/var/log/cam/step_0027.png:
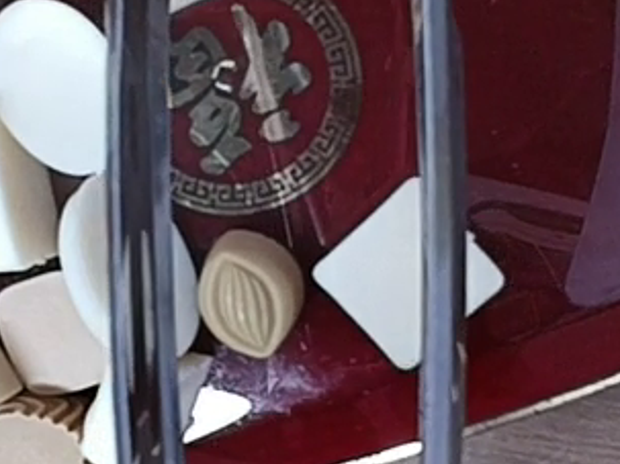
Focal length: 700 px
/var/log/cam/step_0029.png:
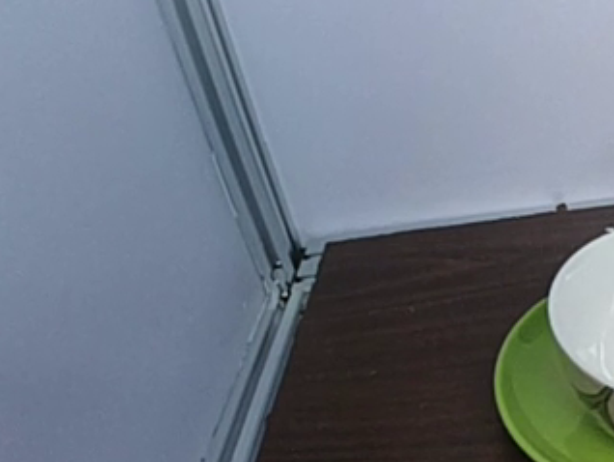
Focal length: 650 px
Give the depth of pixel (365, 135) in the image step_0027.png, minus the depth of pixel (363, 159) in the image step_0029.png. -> -34.3 cm
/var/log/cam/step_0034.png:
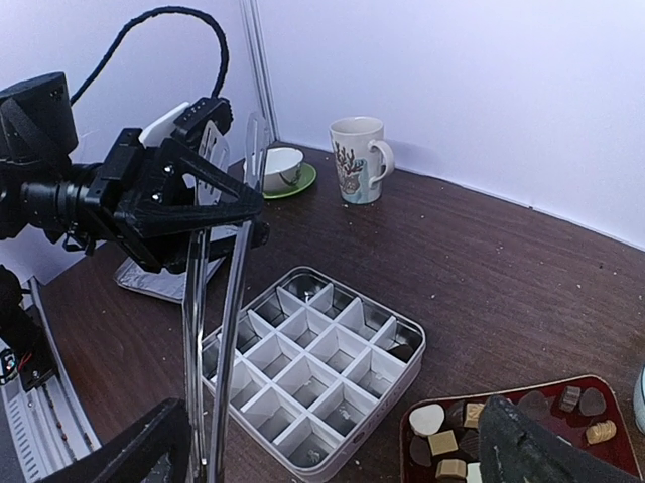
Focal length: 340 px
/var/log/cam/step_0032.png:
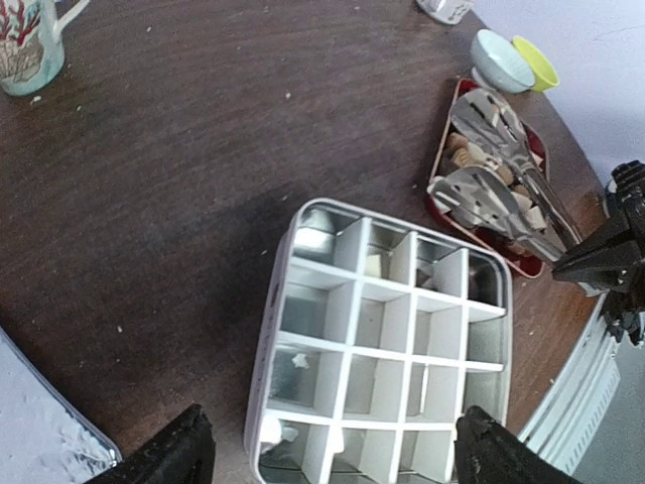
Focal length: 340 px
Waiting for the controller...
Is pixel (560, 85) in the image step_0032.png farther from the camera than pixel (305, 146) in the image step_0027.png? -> yes
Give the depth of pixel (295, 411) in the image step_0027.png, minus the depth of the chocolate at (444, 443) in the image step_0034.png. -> -10.4 cm
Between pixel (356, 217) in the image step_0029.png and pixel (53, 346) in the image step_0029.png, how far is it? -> roughly 28.6 cm
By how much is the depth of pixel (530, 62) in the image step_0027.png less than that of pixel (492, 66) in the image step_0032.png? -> 23.2 cm
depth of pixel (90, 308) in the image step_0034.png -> roughly 46.0 cm
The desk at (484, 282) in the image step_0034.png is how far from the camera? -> roughly 43.0 cm
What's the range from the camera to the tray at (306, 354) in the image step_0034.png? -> roughly 31.9 cm
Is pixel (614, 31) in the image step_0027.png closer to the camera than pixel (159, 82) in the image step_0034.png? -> yes
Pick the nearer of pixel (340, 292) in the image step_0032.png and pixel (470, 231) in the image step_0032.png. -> pixel (340, 292) in the image step_0032.png
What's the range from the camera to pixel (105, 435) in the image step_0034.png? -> roughly 29.4 cm
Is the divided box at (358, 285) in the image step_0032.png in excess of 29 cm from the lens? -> no
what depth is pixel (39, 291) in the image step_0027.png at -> roughly 14.3 cm
